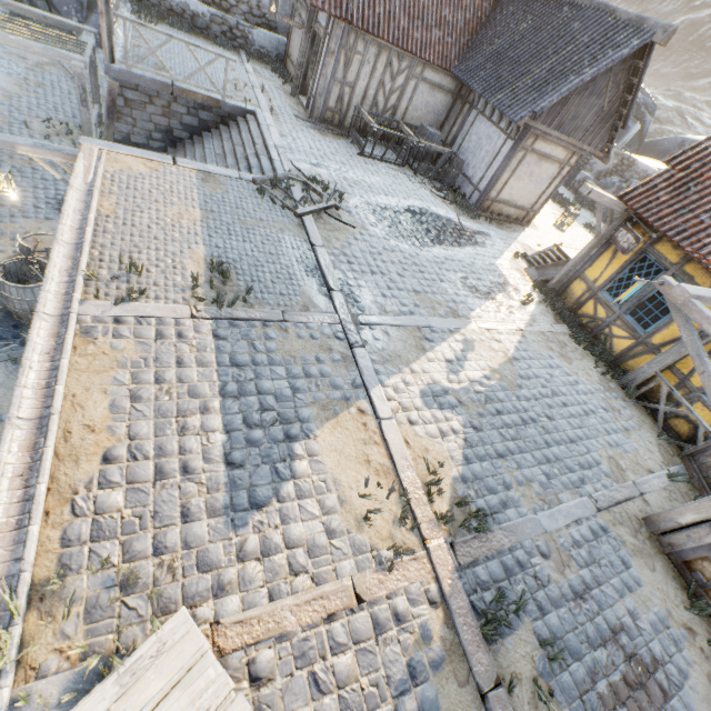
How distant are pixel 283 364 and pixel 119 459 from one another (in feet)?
7.79

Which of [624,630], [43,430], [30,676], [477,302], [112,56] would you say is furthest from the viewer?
[112,56]

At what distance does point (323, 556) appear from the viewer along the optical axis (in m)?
3.96

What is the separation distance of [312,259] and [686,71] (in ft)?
308

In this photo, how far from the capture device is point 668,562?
5.79 m

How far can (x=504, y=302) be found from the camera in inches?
373

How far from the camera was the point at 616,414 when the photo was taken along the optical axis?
8016mm

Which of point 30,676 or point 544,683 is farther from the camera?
point 544,683

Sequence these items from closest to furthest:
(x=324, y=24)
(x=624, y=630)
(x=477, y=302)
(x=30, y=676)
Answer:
(x=30, y=676), (x=624, y=630), (x=477, y=302), (x=324, y=24)

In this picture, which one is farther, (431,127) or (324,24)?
(431,127)

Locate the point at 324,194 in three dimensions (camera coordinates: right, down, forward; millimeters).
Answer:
(-786, -4131, 9148)

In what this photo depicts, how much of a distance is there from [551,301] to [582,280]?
0.93 meters

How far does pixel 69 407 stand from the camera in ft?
13.0

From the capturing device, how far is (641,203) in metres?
8.45

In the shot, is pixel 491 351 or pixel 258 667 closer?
pixel 258 667

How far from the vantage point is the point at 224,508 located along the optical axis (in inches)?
153

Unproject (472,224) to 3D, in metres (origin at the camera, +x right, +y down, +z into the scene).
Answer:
(4.05, -4.51, 12.28)

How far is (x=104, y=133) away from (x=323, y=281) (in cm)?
952

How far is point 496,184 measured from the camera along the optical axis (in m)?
12.3

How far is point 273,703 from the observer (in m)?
3.08

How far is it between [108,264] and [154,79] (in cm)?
828

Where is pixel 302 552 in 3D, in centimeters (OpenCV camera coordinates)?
(-58, 217, 391)

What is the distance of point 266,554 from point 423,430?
2.92 meters
